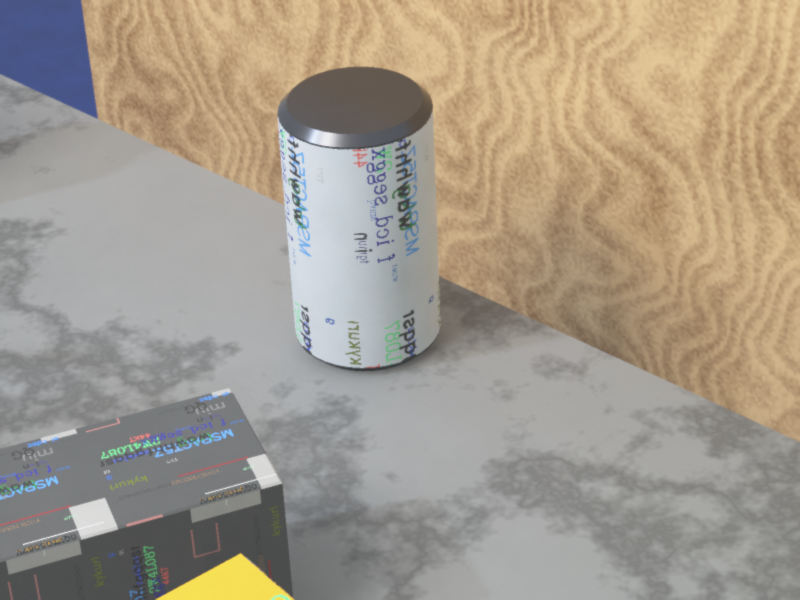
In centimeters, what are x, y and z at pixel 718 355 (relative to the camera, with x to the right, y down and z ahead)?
(15.2, 2.6, 98.9)

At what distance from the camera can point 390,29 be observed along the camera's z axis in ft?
3.414

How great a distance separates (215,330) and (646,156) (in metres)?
0.214

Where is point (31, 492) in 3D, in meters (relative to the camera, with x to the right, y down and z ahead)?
(-0.133, 0.070, 0.751)

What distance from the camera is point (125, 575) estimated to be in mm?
747

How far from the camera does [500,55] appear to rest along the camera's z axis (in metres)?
0.996

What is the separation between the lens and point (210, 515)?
74.7 cm

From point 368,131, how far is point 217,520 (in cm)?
19.1

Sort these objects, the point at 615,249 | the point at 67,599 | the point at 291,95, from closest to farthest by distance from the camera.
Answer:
the point at 67,599, the point at 291,95, the point at 615,249

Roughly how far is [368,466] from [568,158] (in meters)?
0.209

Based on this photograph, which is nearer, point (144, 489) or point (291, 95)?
point (144, 489)

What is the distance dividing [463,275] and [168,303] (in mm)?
183

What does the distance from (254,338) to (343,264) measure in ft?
0.265

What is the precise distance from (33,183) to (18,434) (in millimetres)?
209

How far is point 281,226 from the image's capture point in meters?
1.026

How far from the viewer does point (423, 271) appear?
906 millimetres

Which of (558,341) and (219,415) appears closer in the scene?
(219,415)

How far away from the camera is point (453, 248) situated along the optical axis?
1.086 metres

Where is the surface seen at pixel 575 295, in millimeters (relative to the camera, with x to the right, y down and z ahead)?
(88, -2, 1038)

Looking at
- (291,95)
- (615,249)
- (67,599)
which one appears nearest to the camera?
(67,599)

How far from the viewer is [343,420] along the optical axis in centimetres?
89.7

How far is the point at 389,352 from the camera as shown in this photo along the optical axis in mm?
917

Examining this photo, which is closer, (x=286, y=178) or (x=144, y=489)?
(x=144, y=489)
